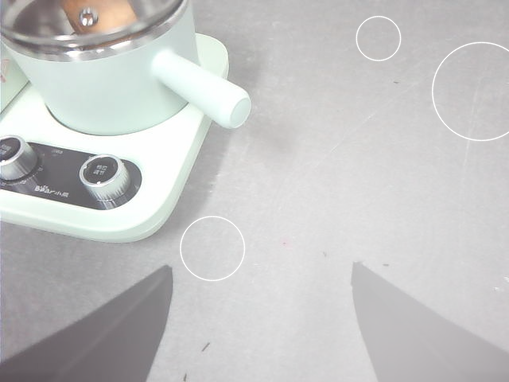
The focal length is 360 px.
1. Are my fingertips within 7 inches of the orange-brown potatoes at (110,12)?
No
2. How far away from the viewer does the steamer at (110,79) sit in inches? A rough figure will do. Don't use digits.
Eleven inches
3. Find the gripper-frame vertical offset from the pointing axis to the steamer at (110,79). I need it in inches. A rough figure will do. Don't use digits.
Up: two inches
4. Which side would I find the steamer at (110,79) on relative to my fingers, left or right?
Left
